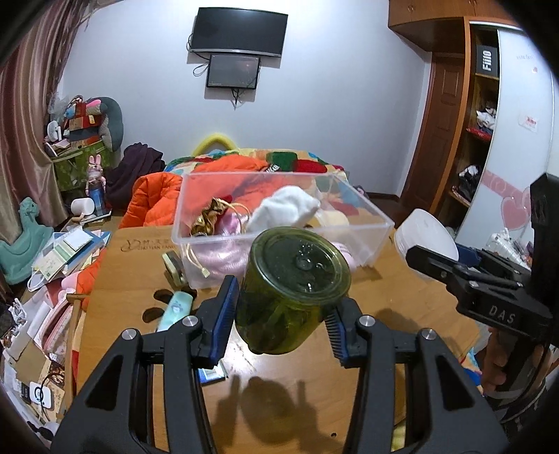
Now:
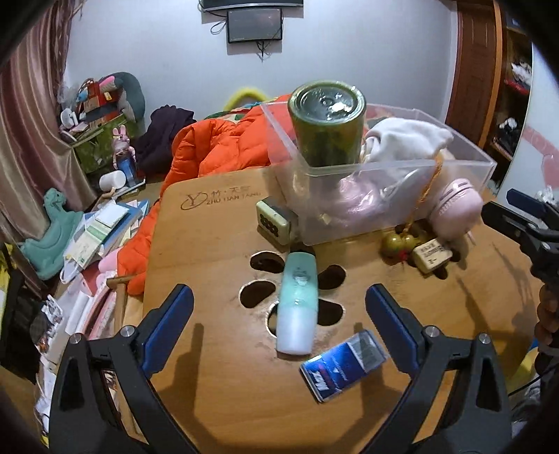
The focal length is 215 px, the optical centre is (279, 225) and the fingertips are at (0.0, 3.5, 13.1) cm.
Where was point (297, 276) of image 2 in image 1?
[174, 307]
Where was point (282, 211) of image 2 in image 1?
[176, 262]
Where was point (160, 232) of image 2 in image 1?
[104, 265]
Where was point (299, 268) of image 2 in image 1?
[177, 301]
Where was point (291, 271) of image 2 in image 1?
[172, 303]
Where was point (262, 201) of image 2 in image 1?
[166, 253]
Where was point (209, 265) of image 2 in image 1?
[130, 293]
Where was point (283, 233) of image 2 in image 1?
[174, 278]
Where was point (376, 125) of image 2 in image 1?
[274, 194]
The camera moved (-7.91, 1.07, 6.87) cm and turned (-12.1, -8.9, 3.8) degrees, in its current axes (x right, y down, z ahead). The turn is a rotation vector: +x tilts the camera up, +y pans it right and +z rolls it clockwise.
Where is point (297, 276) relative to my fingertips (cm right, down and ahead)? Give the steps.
Same point in image 1: (174, 307)
Lens distortion: too large to triangulate
Depth ≈ 13.7 cm
Right of the camera = (x - centre x) * depth / focal length = (297 - 279) * 13.7 / 215 = 1.1 cm
Down from the camera = (y - centre y) * depth / focal length = (276 - 225) * 13.7 / 215 = 3.2 cm
From the fingertips = (right, down, depth) - fingertips = (1.1, 3.2, 13.7) - (0.0, 3.5, 13.1) = (1.1, -0.3, 0.6) cm
Would closing now pinch that exact spot? maybe
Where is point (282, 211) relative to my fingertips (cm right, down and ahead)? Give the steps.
Same point in image 1: (176, 262)
Lens distortion: too large to triangulate
Depth ≈ 16.3 cm
Right of the camera = (x - centre x) * depth / focal length = (282 - 279) * 16.3 / 215 = 0.2 cm
Down from the camera = (y - centre y) * depth / focal length = (211 - 225) * 16.3 / 215 = -1.1 cm
From the fingertips = (right, down, depth) - fingertips = (0.2, -1.1, 16.3) - (0.0, 3.5, 13.1) = (0.2, -4.6, 3.2) cm
Would closing now pinch that exact spot? no
